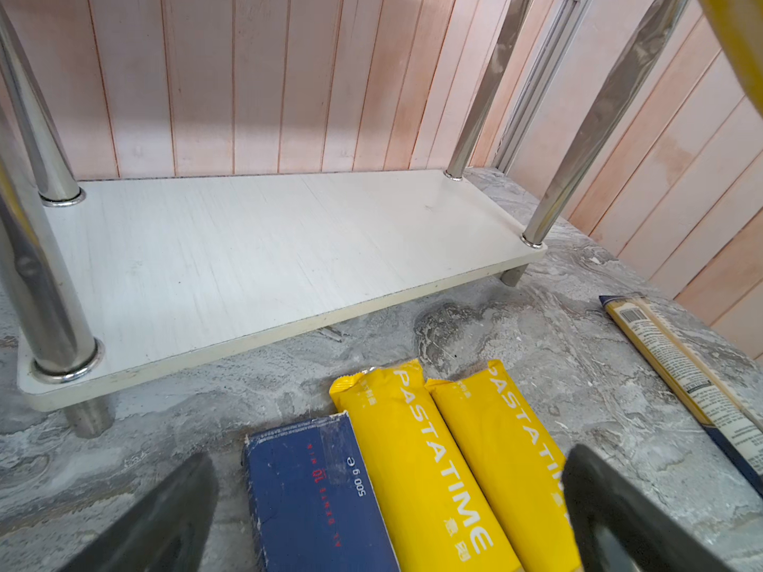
measured depth of the spaghetti box at x=316, y=515: 20.0 cm.
forward distance from the gripper tips along the tool axis to the yellow bag at x=443, y=526: 6.9 cm.
the yellow bag at x=443, y=526 horizontal side vs hand: Right.
lateral move to align with the spaghetti box at x=316, y=515: Left: 4.0 cm.
